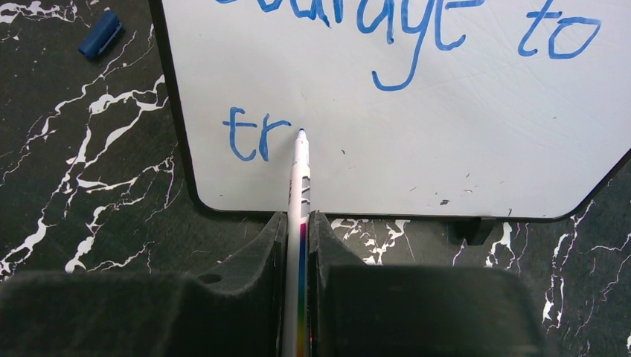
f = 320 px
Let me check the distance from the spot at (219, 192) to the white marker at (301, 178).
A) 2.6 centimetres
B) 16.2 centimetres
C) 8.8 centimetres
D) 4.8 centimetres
C) 8.8 centimetres

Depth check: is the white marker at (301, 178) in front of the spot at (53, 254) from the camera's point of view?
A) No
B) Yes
B) Yes

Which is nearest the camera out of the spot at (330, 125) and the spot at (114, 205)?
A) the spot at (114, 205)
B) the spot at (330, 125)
B) the spot at (330, 125)

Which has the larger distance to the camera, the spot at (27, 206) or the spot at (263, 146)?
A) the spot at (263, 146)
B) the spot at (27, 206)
B) the spot at (27, 206)

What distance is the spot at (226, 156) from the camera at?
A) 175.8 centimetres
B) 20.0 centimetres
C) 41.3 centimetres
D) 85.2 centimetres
B) 20.0 centimetres

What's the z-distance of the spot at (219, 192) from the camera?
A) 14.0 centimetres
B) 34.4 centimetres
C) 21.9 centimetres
C) 21.9 centimetres

